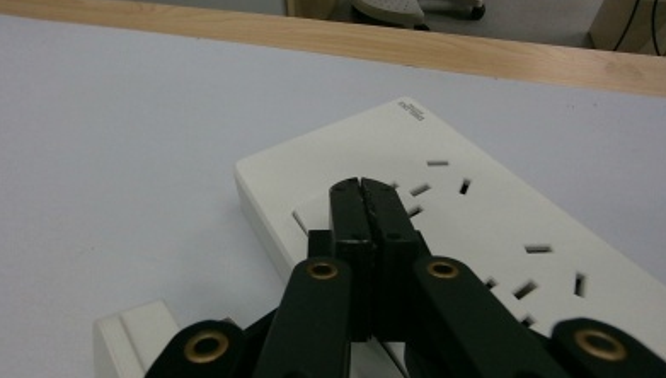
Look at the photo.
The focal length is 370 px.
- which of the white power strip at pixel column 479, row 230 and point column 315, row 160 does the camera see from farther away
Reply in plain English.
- The farther one is point column 315, row 160.
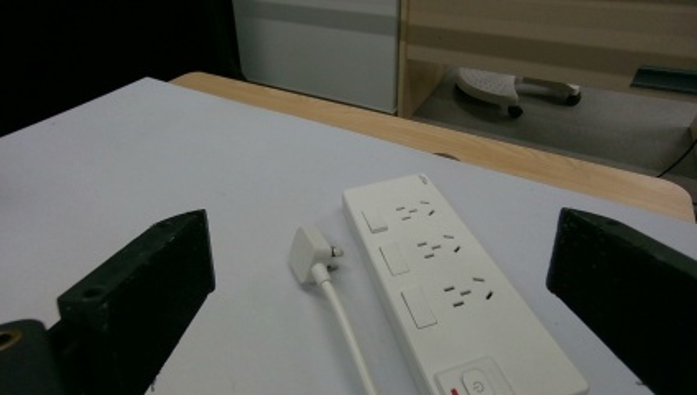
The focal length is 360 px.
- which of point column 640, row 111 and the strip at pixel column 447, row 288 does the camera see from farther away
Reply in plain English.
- The farther one is point column 640, row 111.
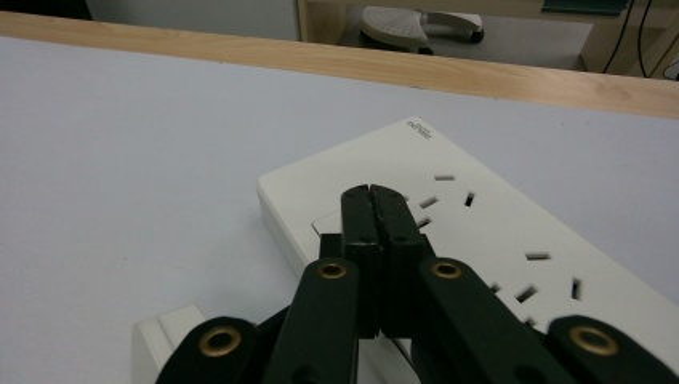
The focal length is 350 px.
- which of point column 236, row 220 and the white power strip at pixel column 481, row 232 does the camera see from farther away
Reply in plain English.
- The farther one is point column 236, row 220.
